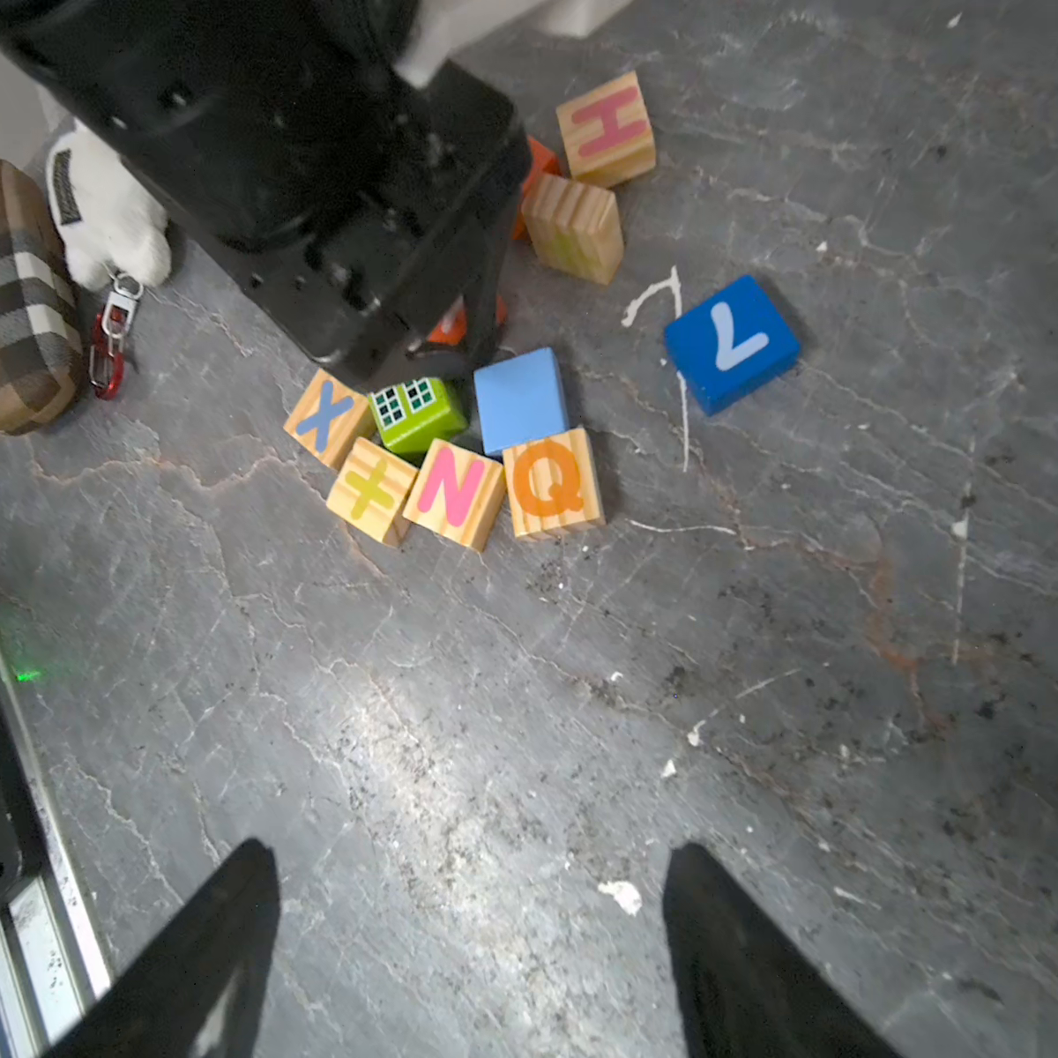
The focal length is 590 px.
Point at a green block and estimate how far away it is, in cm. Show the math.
Position in the image: (418, 413)
Endpoints: (381, 437), (452, 394)
Size in pixels = √((452 − 381)² + (437 − 394)²) = 83 px
Real size ≈ 3.0 cm
Distance = focal length × real size ÷ size in pixels = 590 × 3.0 ÷ 83 = 21.3 cm
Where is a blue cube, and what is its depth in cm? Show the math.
Position in the image: (518, 387)
Endpoints: (508, 359), (529, 442)
Size in pixels = √((529 − 508)² + (442 − 359)²) = 86 px
Real size ≈ 2.9 cm
Distance = focal length × real size ÷ size in pixels = 590 × 2.9 ÷ 86 = 19.9 cm
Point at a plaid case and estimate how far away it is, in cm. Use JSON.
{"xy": [1, 277], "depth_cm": 29.4}
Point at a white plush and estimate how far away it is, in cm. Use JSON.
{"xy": [113, 226], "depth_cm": 27.8}
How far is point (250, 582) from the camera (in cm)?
25.2
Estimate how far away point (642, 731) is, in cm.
18.9
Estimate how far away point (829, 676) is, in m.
0.174
